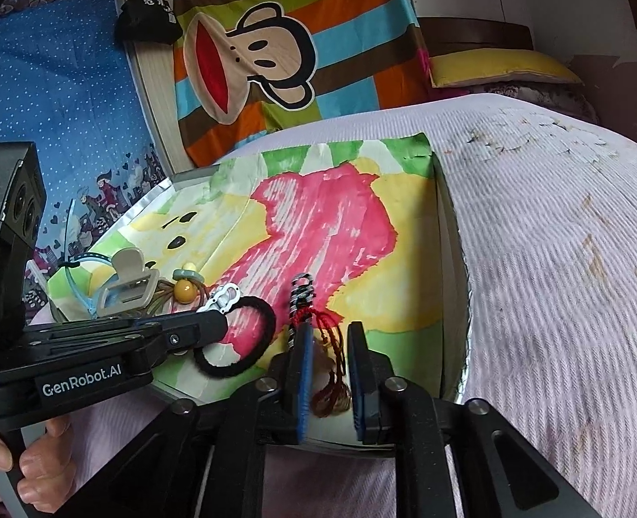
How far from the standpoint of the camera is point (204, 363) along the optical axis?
0.143 metres

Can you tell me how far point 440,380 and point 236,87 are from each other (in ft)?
4.453

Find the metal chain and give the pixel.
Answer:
(301, 295)

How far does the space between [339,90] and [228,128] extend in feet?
1.806

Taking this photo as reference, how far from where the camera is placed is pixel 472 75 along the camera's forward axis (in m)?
0.713

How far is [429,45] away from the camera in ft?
3.315

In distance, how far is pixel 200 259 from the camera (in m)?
0.226

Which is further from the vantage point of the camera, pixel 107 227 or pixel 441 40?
pixel 441 40

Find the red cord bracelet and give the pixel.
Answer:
[330,331]

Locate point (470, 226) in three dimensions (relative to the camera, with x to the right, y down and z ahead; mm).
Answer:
(106, -23, 172)

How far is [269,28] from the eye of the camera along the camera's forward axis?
1.041 m

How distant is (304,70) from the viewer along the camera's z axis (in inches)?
44.52

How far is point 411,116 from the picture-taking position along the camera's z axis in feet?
1.065

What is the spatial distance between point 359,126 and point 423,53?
0.959m

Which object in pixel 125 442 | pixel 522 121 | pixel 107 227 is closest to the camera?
pixel 125 442

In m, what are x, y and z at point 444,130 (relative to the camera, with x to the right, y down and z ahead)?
(0.149, -0.154, 0.280)

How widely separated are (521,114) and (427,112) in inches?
5.29

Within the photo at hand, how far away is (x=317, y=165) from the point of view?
26.8 centimetres

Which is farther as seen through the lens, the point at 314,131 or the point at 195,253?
the point at 314,131
